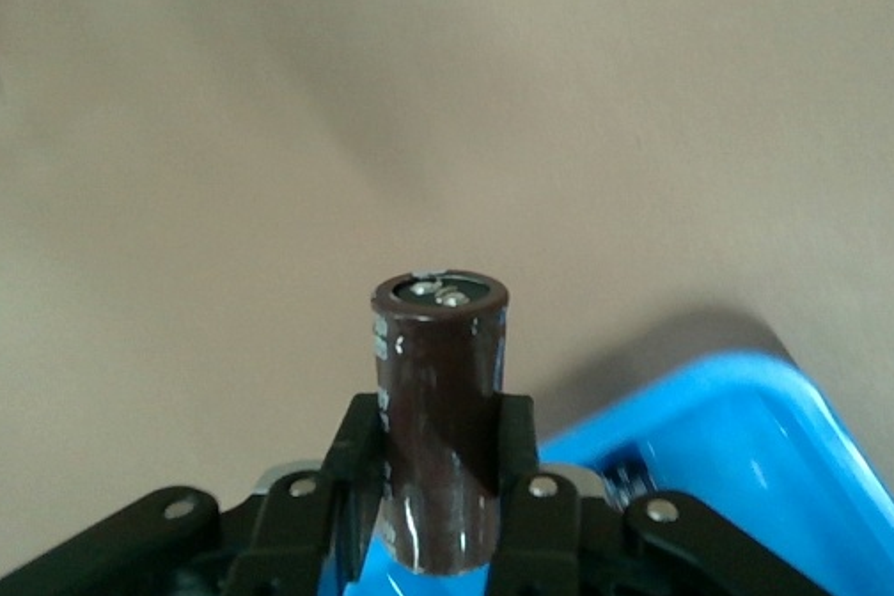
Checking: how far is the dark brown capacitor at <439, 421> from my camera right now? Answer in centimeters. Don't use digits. Fifteen centimetres.
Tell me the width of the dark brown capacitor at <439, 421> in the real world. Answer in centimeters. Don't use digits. Three centimetres.
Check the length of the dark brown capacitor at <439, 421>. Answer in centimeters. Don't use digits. Seven centimetres.
